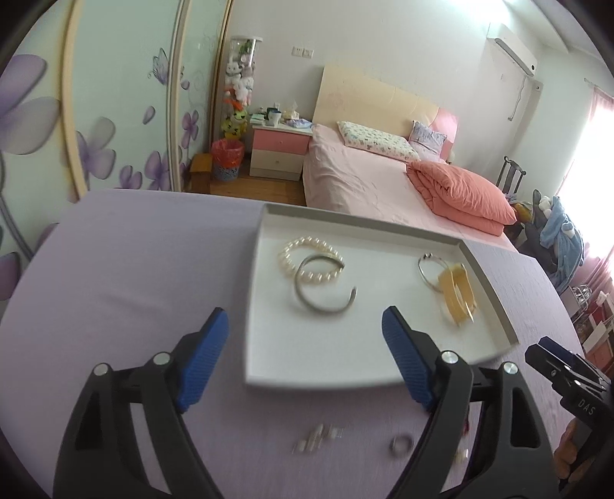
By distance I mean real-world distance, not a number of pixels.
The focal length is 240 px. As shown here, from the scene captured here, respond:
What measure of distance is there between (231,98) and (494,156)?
121.41 inches

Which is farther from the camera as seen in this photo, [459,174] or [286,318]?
[459,174]

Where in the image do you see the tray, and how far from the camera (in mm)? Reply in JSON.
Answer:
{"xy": [487, 284], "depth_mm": 273}

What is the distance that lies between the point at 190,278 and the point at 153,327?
6.6 cm

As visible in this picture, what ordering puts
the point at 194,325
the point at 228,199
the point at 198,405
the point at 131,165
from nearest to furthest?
the point at 198,405
the point at 194,325
the point at 228,199
the point at 131,165

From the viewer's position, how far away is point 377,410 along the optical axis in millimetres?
161

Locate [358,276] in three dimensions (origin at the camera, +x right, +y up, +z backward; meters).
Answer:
(0.061, -0.031, -0.270)

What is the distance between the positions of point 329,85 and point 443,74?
4.001ft

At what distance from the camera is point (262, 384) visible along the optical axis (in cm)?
13.5

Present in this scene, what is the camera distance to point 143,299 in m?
0.187

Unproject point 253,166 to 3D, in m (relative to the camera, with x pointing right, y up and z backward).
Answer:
(-0.433, 0.688, -1.816)

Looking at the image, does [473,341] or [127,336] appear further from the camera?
[473,341]

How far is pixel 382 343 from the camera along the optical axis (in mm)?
212

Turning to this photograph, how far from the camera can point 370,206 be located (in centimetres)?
103.8

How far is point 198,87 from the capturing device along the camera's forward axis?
1.235m

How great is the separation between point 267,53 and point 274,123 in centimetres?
67.8

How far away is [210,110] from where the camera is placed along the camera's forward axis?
1.647m

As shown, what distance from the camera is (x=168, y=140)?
1081 millimetres

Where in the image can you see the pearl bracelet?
(311, 278)
